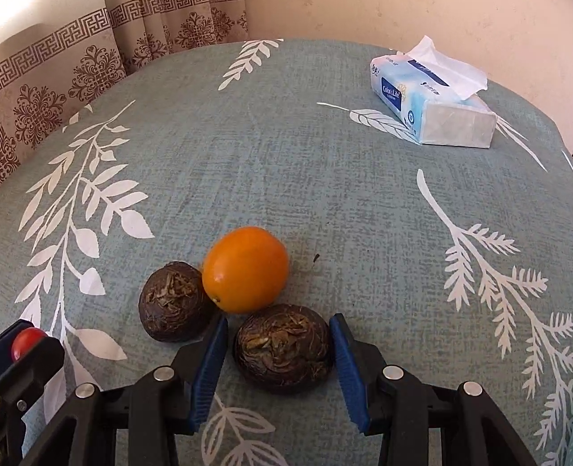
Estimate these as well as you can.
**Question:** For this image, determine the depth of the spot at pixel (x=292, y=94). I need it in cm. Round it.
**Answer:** 28 centimeters

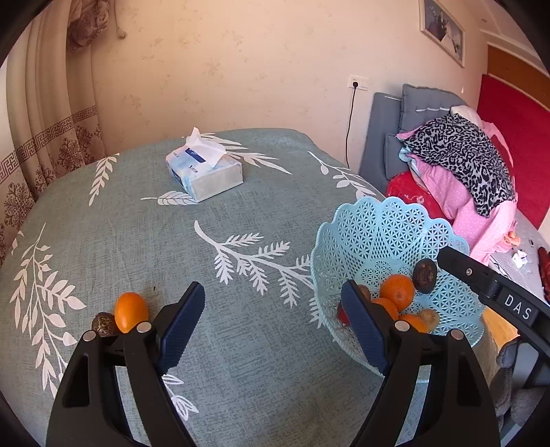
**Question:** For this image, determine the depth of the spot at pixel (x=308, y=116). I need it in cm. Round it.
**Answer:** 114 centimeters

